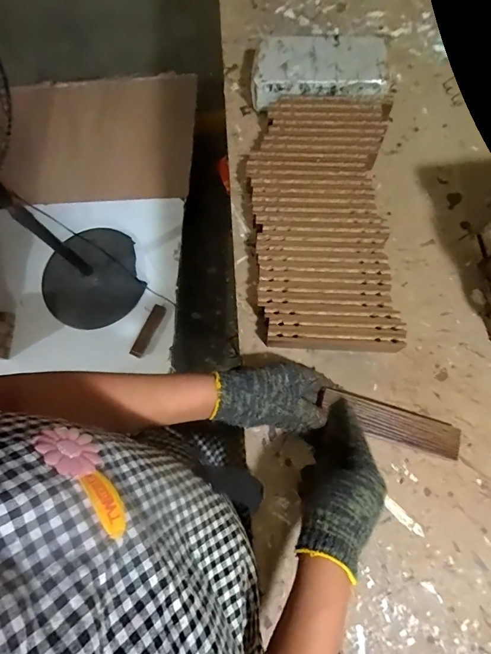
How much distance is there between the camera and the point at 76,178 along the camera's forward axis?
1.516 metres

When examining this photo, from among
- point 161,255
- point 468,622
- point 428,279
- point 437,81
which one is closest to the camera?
point 468,622

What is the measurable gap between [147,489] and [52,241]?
120.4 cm

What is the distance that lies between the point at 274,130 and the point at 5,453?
0.538m

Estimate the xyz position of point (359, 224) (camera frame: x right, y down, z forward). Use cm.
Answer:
(15.4, -14.0, 52.6)

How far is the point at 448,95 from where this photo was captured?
62.4 centimetres

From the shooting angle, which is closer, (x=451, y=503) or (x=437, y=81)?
(x=451, y=503)

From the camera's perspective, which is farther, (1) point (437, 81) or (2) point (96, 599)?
(1) point (437, 81)

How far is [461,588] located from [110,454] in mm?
432

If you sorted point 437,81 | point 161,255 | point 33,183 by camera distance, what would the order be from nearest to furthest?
1. point 437,81
2. point 161,255
3. point 33,183

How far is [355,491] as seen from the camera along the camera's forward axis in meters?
0.364

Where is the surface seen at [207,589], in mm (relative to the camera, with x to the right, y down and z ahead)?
(-27, 183, 268)

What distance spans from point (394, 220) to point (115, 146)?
4.267 ft

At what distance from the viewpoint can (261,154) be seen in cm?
56.0

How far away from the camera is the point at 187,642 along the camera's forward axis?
0.217 metres

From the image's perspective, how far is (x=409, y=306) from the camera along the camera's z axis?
530 millimetres

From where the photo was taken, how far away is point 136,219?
134.3 cm

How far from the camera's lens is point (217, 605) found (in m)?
0.272

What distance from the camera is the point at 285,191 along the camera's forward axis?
54.2 cm

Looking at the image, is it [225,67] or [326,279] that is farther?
[225,67]

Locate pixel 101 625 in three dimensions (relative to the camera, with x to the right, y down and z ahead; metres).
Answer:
(-0.070, 0.144, 0.187)

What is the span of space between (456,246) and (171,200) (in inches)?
39.65

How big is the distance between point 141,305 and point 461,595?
1076 millimetres
